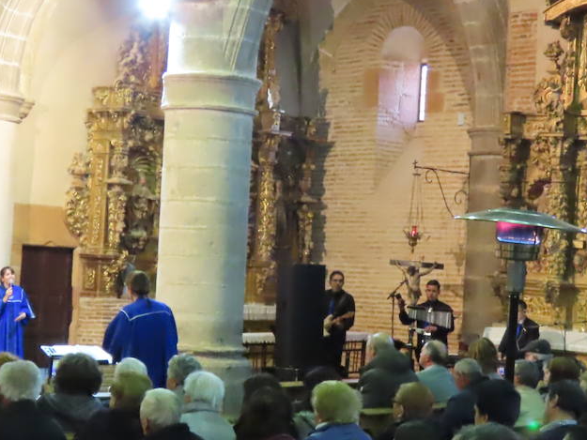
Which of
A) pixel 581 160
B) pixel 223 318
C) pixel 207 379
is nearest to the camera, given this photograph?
pixel 207 379

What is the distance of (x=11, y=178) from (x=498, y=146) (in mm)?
6332

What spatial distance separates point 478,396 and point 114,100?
11188 millimetres

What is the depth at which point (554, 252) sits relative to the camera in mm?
15301

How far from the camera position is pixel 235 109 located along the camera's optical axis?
12020 millimetres

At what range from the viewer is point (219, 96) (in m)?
12.0

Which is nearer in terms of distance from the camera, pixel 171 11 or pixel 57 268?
pixel 171 11

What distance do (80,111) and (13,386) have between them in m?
11.4

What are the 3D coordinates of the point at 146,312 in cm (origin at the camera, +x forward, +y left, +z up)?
(1003, 117, -75)

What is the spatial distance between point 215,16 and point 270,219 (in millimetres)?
6308

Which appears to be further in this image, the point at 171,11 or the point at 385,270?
the point at 385,270

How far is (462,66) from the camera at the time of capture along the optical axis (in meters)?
18.2

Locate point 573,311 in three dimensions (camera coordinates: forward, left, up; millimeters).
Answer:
(15307, -3484, -1134)

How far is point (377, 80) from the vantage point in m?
19.0

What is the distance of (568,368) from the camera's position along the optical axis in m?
7.51

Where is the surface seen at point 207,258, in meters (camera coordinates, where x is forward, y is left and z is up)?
(11.94, 0.83, -0.37)

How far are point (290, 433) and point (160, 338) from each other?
500 centimetres

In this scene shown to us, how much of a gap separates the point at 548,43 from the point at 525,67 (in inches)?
17.4

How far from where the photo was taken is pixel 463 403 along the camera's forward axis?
6.66 m

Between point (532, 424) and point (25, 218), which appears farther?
point (25, 218)

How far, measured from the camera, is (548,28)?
1605cm

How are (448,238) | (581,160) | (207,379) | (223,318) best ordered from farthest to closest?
1. (448,238)
2. (581,160)
3. (223,318)
4. (207,379)

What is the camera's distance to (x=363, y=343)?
687 inches
